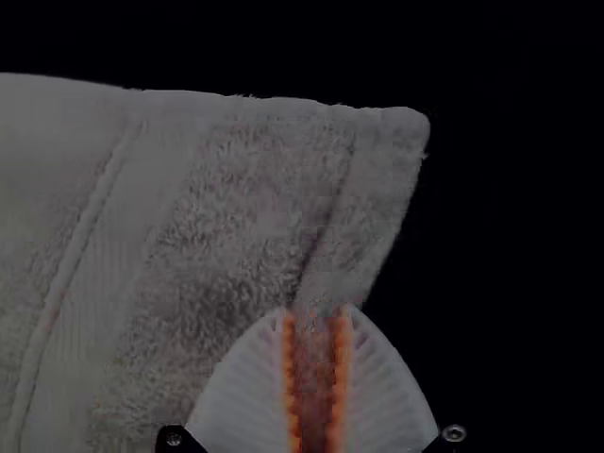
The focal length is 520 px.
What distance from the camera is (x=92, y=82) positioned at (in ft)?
0.631

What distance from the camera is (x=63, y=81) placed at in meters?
0.194

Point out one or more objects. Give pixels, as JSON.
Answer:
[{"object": "towel", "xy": [236, 198]}]
